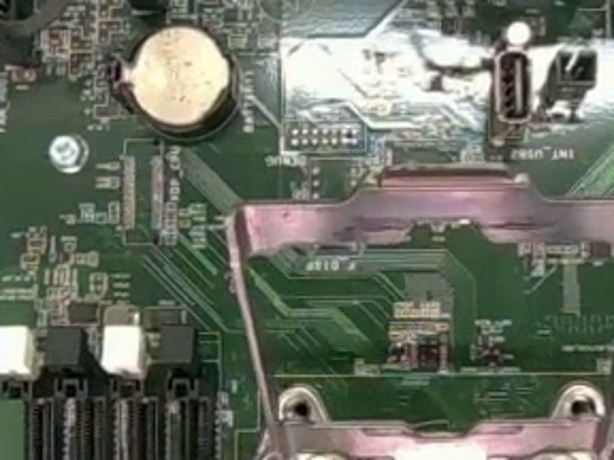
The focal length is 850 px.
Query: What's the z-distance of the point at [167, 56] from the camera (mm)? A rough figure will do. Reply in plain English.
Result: Its depth is about 176 mm.
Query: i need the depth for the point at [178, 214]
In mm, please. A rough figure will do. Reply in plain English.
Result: I'd say 177 mm.
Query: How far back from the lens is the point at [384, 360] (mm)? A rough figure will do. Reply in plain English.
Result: It's roughly 167 mm from the lens.
